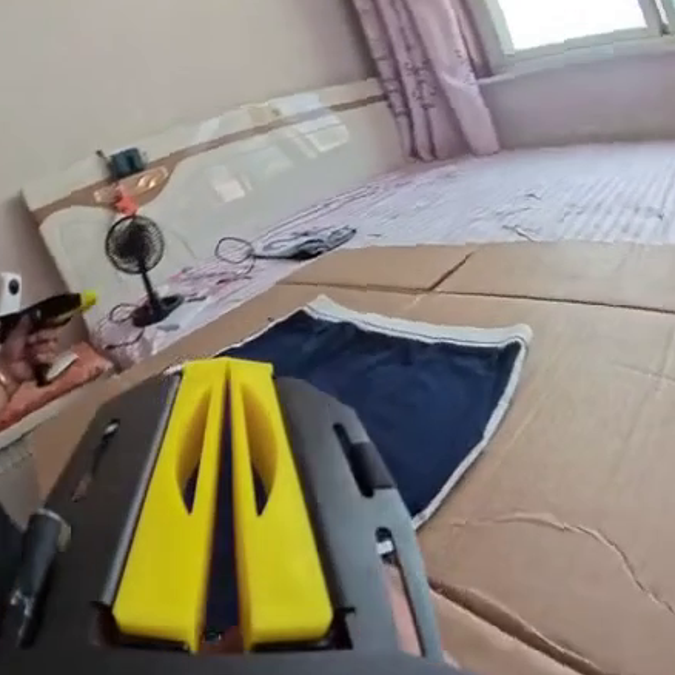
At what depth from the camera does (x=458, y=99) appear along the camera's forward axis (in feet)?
6.990

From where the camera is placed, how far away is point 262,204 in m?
1.849

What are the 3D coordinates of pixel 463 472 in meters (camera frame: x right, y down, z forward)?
(0.119, 0.120, 0.386)

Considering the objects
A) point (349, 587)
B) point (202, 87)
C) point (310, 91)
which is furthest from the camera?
point (310, 91)

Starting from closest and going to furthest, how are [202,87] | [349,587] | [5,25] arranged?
[349,587] < [5,25] < [202,87]

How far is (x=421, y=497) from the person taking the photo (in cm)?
37.2

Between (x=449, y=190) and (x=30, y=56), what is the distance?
1.746m

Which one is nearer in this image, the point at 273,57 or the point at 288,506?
the point at 288,506

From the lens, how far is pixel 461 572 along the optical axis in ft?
0.972

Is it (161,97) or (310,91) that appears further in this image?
(310,91)

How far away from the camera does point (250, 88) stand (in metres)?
1.855

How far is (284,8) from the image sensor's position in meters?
1.949

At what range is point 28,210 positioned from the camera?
128.1 cm

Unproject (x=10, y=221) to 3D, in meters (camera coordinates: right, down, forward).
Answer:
(-1.158, -0.456, 1.240)

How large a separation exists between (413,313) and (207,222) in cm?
120.4

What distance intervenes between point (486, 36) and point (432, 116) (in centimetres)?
63.1

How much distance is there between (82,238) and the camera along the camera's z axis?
1.356 meters

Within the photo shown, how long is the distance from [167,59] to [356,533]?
2.079 metres

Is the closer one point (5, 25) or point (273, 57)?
point (5, 25)

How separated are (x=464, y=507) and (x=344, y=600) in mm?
324

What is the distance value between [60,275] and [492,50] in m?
2.552

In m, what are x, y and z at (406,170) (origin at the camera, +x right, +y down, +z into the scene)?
(0.400, -0.903, 2.313)

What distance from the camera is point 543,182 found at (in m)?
1.421
